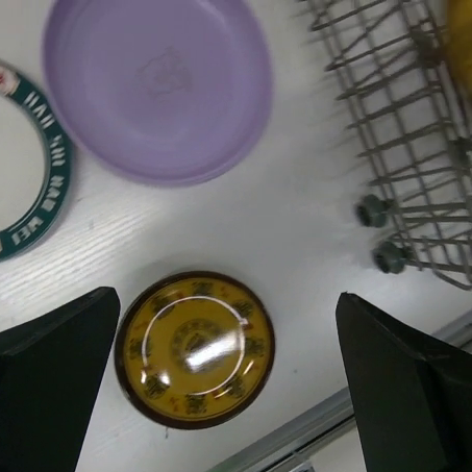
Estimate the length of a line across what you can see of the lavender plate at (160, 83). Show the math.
True size ≈ 19.6 cm
Opposite edges: (50, 92), (271, 92)
Apparent size = 271 − 50 = 221 px
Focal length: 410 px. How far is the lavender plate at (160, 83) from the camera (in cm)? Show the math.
Depth = focal length × true size / apparent size = 410 × 19.6 / 221 = 36.4 cm
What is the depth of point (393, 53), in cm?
42.2
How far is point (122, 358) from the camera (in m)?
0.365
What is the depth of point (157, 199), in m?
0.392
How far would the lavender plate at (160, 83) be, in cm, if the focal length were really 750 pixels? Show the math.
Depth = focal length × true size / apparent size = 750 × 19.6 / 221 = 66.5 cm
